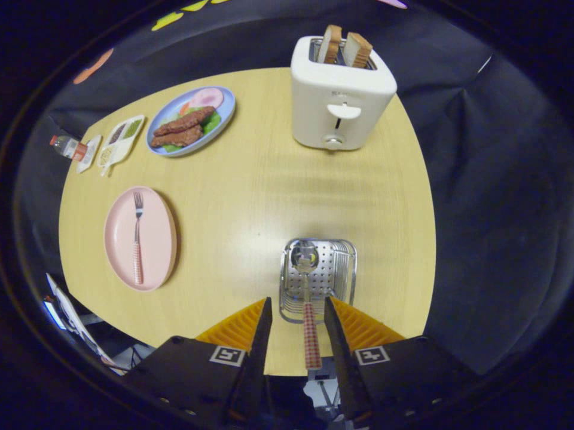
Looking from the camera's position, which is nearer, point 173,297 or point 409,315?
point 409,315

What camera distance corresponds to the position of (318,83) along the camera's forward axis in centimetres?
15.5

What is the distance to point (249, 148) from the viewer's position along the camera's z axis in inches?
12.39

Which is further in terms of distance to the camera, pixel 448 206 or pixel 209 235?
pixel 448 206

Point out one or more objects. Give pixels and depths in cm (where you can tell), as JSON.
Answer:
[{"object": "fork", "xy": [136, 245]}, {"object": "wire cutlery holder", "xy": [348, 269]}, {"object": "small bottle", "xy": [67, 146]}, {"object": "white divided tray", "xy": [122, 140]}, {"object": "pink plate", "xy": [158, 206], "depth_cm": 28.8}, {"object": "white toaster", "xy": [341, 101], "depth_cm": 17.8}]

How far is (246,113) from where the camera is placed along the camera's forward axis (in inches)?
12.86

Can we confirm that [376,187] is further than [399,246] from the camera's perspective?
Yes

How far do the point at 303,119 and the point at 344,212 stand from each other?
6.65 inches

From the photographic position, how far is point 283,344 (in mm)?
241

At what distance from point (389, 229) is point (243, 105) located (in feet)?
1.283

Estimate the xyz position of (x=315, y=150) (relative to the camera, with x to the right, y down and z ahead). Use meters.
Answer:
(0.047, -0.126, 0.309)

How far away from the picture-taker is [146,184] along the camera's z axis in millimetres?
313

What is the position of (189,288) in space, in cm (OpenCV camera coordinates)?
(-16.6, 13.7, 26.9)

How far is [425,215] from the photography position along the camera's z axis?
27.7cm

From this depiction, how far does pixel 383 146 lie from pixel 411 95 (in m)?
0.501

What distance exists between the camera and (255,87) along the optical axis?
0.336 meters

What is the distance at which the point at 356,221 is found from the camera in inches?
11.06

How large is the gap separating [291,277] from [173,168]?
0.309 metres
